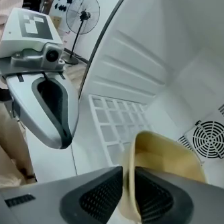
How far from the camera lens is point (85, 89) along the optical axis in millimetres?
194

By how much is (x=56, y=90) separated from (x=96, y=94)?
85 millimetres

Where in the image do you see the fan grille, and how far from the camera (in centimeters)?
(212,138), 14.0 centimeters

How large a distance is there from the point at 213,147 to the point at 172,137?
4.24 inches

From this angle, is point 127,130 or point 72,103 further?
point 127,130

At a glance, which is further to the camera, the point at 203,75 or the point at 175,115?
the point at 175,115

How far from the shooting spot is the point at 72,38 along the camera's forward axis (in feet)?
5.72

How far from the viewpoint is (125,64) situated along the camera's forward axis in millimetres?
172

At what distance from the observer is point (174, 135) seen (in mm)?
231

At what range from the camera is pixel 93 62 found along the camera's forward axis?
0.16 metres

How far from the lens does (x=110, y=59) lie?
0.16 m

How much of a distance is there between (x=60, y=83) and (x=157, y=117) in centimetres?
25.4

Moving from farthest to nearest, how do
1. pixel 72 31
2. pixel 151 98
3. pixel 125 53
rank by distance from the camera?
pixel 72 31 → pixel 151 98 → pixel 125 53

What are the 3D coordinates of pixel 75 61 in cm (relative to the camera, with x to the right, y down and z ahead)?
(-67.8, -91.0, 173.9)

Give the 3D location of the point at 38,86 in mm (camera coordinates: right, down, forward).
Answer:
(-96, -33, 120)

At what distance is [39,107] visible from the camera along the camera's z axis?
0.10 metres

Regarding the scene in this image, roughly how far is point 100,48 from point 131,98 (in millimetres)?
141

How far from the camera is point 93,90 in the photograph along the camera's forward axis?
0.652ft
